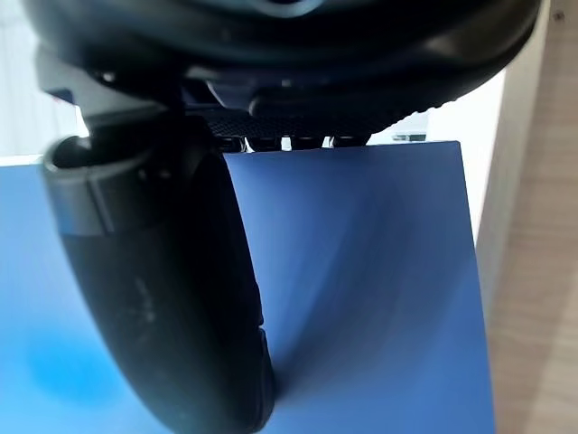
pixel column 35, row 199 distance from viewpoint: 13 cm
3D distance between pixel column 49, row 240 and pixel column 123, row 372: 10 cm
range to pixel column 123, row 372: 6 cm
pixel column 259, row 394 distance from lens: 8 cm
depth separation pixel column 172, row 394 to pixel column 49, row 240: 6 cm
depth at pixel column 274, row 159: 11 cm
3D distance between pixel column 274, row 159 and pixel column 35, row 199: 12 cm
